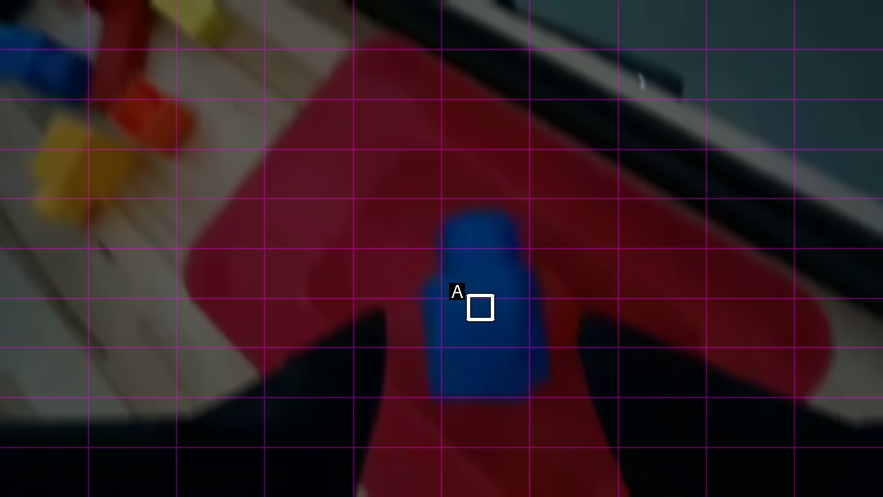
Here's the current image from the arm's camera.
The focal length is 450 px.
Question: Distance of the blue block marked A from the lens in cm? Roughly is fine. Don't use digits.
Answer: thirteen centimetres

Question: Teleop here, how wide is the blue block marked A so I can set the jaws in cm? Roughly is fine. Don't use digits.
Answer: four centimetres

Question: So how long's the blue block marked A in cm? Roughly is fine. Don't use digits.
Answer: six centimetres

